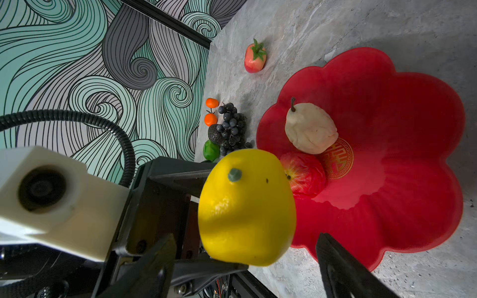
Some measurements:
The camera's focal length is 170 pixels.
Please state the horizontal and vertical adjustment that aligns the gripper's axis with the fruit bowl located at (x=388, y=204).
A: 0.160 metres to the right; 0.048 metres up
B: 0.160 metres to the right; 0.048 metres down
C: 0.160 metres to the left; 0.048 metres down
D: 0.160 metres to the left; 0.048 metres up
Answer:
B
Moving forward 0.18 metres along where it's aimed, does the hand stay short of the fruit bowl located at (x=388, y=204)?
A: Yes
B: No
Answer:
B
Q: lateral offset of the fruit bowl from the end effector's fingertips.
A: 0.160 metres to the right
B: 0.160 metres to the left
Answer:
A
